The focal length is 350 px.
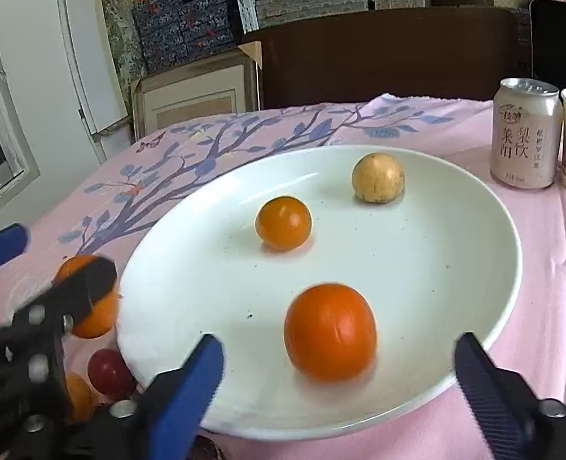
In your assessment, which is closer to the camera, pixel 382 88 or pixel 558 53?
pixel 558 53

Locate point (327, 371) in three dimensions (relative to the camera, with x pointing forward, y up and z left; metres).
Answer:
(0.141, -0.061, -0.018)

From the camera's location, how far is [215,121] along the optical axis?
1.929ft

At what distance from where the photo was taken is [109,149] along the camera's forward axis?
1395mm

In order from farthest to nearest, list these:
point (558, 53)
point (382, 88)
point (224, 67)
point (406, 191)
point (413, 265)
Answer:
point (224, 67) → point (382, 88) → point (558, 53) → point (406, 191) → point (413, 265)

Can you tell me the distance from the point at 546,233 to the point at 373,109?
32.1 centimetres

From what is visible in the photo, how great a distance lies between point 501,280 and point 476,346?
79 mm

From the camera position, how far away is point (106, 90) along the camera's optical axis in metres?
1.31

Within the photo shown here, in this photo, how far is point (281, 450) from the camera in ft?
0.46

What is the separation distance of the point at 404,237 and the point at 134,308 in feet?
0.61

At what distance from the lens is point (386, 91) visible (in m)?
0.99

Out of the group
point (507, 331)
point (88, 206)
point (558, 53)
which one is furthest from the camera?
point (558, 53)

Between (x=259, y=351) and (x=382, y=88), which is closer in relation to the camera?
(x=259, y=351)

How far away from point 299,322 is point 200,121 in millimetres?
554

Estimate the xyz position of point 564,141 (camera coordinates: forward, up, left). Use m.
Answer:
(0.222, 0.082, -0.239)

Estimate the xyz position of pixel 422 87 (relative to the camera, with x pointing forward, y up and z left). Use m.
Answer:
(0.932, 0.440, -0.409)

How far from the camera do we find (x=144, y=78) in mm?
1338

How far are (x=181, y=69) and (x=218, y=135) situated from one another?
0.92 m

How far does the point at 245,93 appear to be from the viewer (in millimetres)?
1142

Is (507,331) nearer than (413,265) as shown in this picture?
Yes

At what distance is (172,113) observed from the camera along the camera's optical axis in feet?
4.29

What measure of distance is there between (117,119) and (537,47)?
5.233 ft

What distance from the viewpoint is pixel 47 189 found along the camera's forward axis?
1.16m
